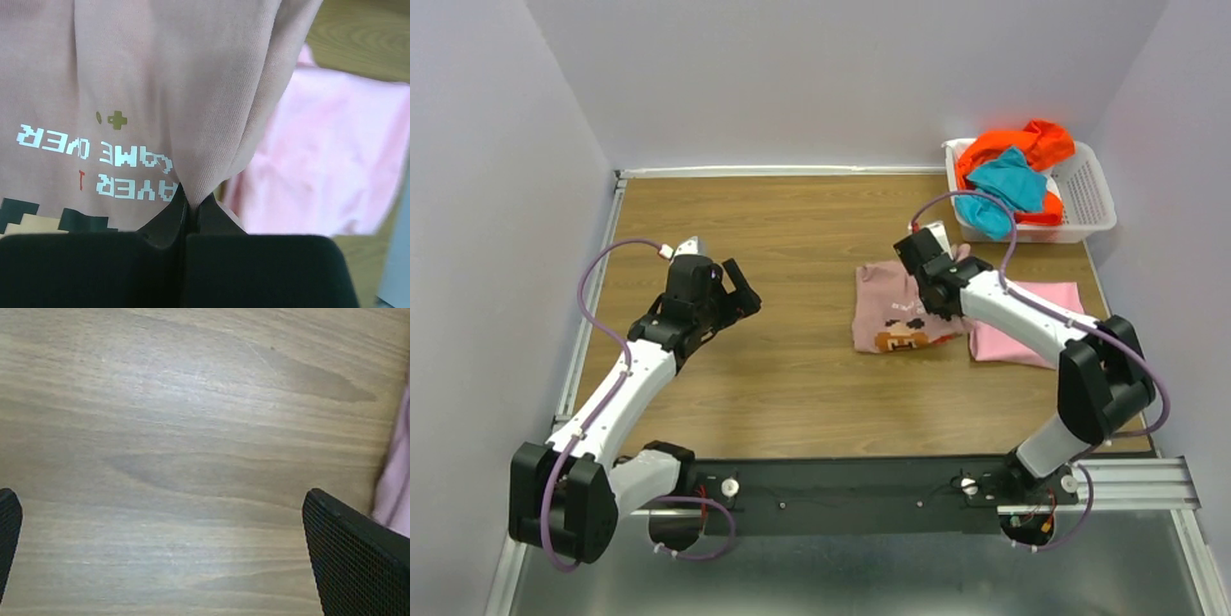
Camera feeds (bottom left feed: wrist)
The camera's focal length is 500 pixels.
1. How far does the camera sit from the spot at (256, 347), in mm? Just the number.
296
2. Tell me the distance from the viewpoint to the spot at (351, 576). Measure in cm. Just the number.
11.1
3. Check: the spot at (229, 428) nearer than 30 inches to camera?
yes
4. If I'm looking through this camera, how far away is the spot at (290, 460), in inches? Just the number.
12.6
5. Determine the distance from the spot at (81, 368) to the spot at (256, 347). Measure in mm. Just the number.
106
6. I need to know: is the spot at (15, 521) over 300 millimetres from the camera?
no
